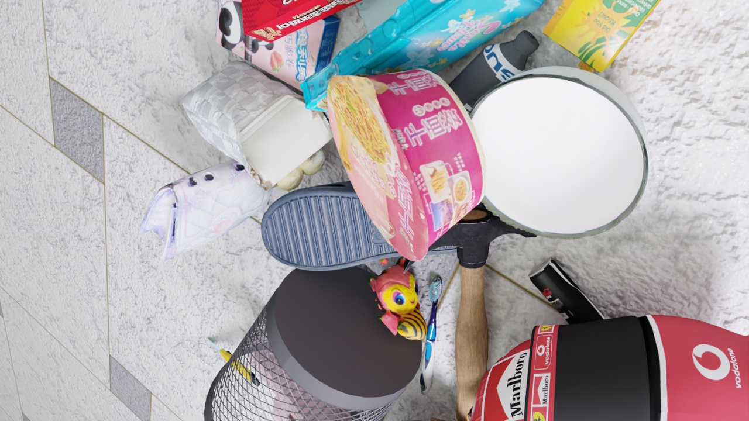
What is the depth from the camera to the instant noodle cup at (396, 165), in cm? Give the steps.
Edge pixels: (338, 75), (418, 261)
True span across the line of sight ≈ 18.3 cm
Apparent span = √((418 - 338)² + (261 - 75)²) = 202 px
Focal length ≈ 540 px
Depth = focal length × true span / apparent span = 540 × 18.3 / 202 = 48.9 cm
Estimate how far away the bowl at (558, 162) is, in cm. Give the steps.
Edge pixels: (476, 133), (646, 133)
True span across the line of sight ≈ 14.6 cm
Apparent span = 646 - 476 = 170 px
Depth = focal length × true span / apparent span = 540 × 14.6 / 170 = 46.4 cm
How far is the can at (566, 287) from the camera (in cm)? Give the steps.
Edge pixels: (540, 264), (589, 321)
True span across the line of sight ≈ 7.7 cm
Apparent span = √((589 - 540)² + (321 - 264)²) = 75 px
Depth = focal length × true span / apparent span = 540 × 7.7 / 75 = 55.4 cm
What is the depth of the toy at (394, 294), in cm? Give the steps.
Edge pixels: (400, 259), (422, 339)
True span across the line of sight ≈ 9.9 cm
Apparent span = √((422 - 400)² + (339 - 259)²) = 83 px
Depth = focal length × true span / apparent span = 540 × 9.9 / 83 = 64.4 cm
